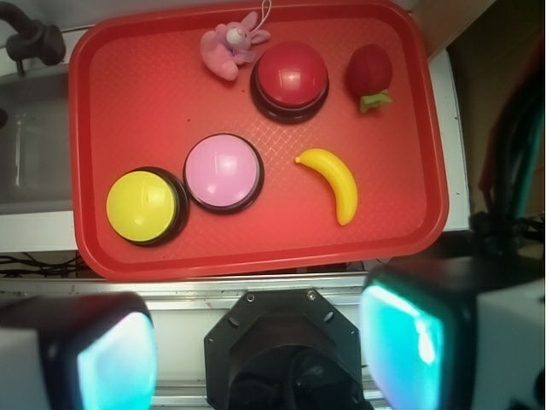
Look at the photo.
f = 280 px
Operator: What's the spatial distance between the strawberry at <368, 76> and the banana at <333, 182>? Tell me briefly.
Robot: Just about 118 mm.
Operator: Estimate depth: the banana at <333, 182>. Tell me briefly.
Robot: Depth: 302 mm.
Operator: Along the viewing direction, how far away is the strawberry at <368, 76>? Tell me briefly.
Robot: 290 mm from the camera.
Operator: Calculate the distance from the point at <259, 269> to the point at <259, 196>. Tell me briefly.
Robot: roughly 80 mm
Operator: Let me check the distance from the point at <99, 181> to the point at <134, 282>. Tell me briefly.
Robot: Straight line: 122 mm.
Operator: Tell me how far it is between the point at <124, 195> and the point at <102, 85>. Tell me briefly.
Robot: 146 mm or so.
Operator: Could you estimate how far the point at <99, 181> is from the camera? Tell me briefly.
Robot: It's roughly 317 mm from the lens.
